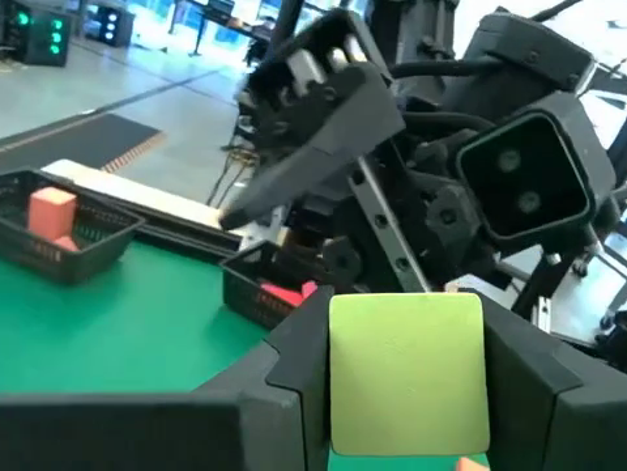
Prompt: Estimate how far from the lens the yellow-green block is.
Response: Approximately 8.2 cm.

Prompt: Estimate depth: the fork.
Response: This photo doesn't show any fork.

